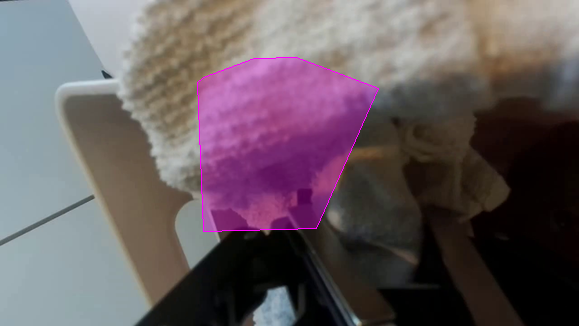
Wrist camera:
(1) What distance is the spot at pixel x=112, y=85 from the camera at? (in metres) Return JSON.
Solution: {"estimate_m": 0.139}
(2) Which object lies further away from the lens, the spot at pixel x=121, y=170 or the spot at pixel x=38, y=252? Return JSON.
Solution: {"estimate": "spot at pixel x=38, y=252"}
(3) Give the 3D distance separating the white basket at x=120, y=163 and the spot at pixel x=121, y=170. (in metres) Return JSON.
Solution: {"estimate_m": 0.005}
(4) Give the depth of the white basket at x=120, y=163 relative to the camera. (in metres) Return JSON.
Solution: {"estimate_m": 0.193}
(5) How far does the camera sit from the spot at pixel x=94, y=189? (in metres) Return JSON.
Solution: {"estimate_m": 0.186}
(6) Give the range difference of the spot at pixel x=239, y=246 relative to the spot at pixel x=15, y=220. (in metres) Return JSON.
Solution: {"estimate_m": -0.480}
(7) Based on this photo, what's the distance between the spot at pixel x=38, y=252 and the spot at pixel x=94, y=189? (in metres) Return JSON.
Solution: {"estimate_m": 0.542}
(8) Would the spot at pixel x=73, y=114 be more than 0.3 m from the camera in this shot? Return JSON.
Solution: {"estimate": false}
